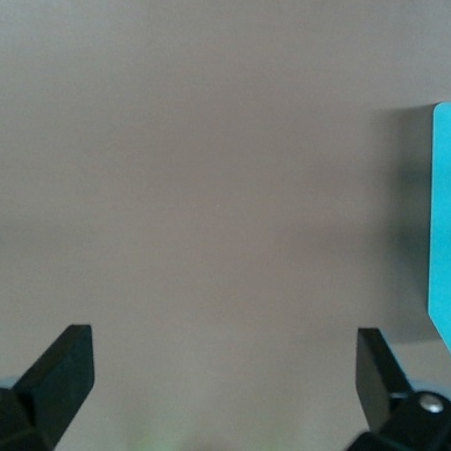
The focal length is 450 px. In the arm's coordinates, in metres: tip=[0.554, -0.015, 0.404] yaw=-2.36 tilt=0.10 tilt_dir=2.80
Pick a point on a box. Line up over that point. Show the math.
Box: at (448, 228)
Spot straight below the gripper: (232, 153)
Error right in the image ≈ 0.255 m
Error up in the image ≈ -0.087 m
Image right, in the arm's axes = (cos(yaw), sin(yaw)) = (cos(-2.36), sin(-2.36)) = (-0.710, -0.704)
Image up, in the arm's axes = (-sin(yaw), cos(yaw)) = (0.704, -0.710)
Move = error right × image right + error up × image up = 0.255 × (-0.710, -0.704) + (-0.087) × (0.704, -0.710) = (-0.242, -0.118) m
Goal = tip + move = (0.554, -0.015) + (-0.242, -0.118) = (0.312, -0.133) m
Length of the move = √((-0.242)² + (-0.118)²) = 0.269 m
Already lined up (within 0.02 m)? 0.269 ≥ 0.02, so no
